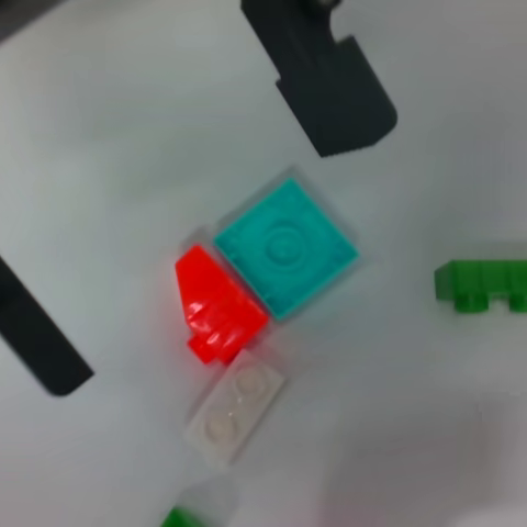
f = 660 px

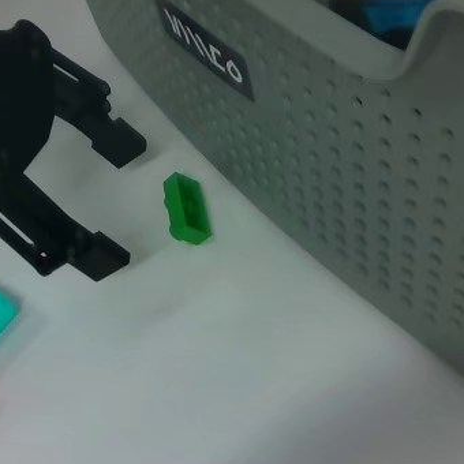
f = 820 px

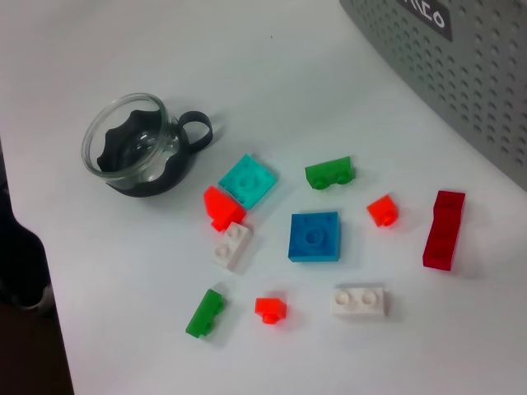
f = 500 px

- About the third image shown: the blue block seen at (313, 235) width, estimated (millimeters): 34
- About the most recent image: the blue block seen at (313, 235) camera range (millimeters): 329
